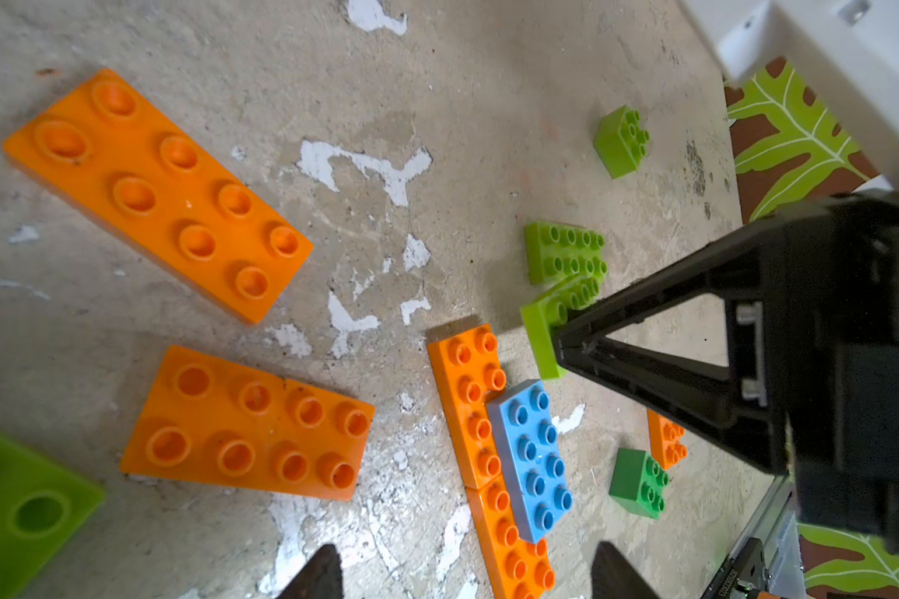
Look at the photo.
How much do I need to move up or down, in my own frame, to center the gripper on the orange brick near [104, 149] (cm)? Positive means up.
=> 8.4
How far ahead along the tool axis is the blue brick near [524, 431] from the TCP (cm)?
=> 8.3
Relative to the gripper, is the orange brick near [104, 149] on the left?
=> yes
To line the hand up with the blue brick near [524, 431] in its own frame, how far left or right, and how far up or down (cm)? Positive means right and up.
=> (2.5, -2.8)
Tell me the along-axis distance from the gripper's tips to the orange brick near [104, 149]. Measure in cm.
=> 4.7
